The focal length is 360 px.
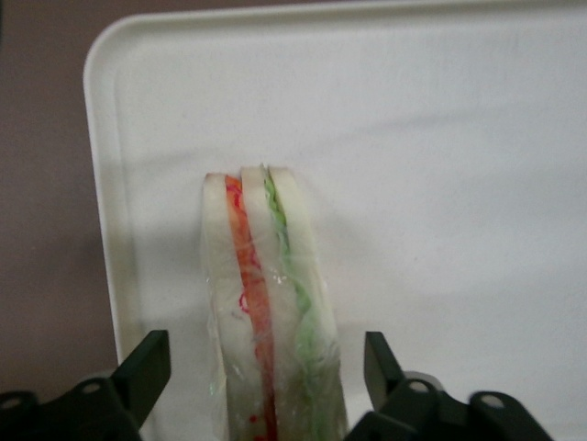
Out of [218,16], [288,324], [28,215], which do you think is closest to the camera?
[288,324]

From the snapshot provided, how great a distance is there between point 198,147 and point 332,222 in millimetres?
87

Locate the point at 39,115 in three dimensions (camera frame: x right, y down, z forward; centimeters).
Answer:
(-14.5, -6.2, 19.9)

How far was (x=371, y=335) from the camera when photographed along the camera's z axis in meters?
0.142

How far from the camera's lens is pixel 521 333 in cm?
21.5

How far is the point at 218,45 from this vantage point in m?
0.193

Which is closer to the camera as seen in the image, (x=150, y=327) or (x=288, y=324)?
(x=288, y=324)

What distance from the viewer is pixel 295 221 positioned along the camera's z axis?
0.174m

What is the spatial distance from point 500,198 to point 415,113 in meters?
0.070

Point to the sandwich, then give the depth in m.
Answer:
[271, 304], 0.151 m

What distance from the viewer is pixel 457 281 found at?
211mm

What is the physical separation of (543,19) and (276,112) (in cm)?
15.4

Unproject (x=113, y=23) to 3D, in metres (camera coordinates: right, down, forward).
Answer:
(-0.100, -0.111, 0.194)

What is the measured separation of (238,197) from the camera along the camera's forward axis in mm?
181

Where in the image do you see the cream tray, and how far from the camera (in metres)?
(440, 138), 0.201 metres

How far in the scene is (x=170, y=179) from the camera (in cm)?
20.2

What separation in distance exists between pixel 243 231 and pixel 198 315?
0.243 ft

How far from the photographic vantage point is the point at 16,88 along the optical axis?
0.649 feet
